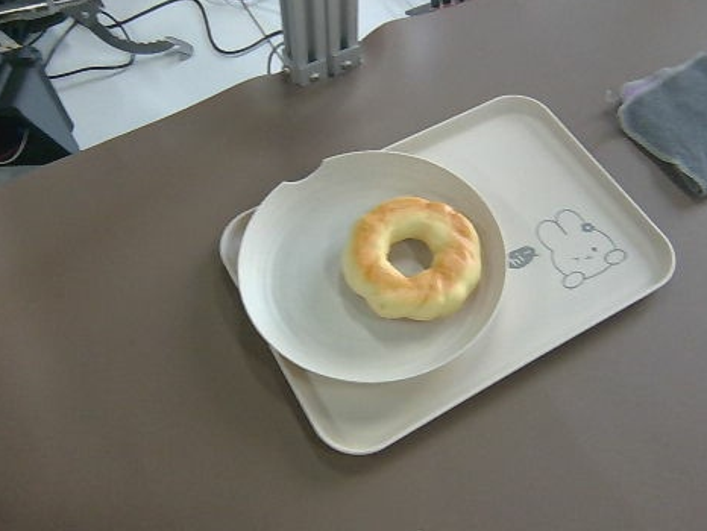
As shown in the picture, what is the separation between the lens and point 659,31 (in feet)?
2.229

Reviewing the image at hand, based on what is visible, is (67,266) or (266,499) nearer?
(266,499)

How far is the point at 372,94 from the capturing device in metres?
0.645

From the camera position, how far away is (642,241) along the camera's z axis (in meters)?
0.556

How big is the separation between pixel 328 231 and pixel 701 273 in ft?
0.969

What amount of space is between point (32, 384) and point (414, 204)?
309 mm

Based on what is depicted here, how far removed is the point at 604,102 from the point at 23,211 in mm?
508

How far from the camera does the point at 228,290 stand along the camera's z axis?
54.4 centimetres

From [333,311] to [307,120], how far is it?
0.194 meters

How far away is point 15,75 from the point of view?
0.669 meters

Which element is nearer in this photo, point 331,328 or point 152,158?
point 331,328

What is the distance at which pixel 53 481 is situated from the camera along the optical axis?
473 mm

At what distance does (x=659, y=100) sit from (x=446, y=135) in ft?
0.636

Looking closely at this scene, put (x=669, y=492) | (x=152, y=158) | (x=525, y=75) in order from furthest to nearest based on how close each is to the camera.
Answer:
(x=525, y=75) > (x=152, y=158) > (x=669, y=492)

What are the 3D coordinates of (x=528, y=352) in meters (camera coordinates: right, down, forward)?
(0.129, 0.064, 0.510)

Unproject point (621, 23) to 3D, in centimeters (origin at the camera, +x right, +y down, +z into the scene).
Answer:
(26.1, -23.6, 68.6)

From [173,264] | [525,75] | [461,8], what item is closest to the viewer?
[173,264]

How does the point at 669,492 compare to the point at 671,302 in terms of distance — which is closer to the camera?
the point at 669,492

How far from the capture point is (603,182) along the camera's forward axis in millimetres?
584

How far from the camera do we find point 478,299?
52.0 centimetres

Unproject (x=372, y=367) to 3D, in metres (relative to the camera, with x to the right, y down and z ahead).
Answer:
(0.014, 0.073, 0.500)

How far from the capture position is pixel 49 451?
0.483 meters

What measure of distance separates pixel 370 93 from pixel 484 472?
35.3 cm
